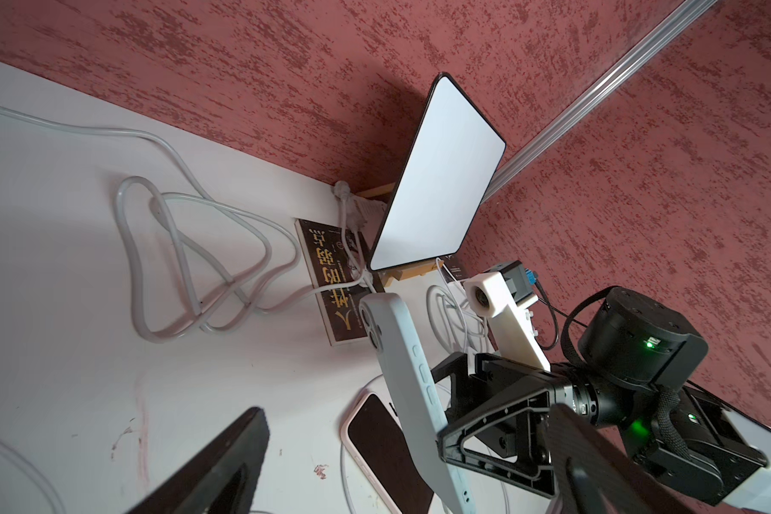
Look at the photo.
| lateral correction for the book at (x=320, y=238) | left |
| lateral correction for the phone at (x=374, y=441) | left |
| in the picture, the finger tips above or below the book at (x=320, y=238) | below |
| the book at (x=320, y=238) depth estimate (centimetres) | 49.2 |
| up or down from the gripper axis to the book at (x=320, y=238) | down |
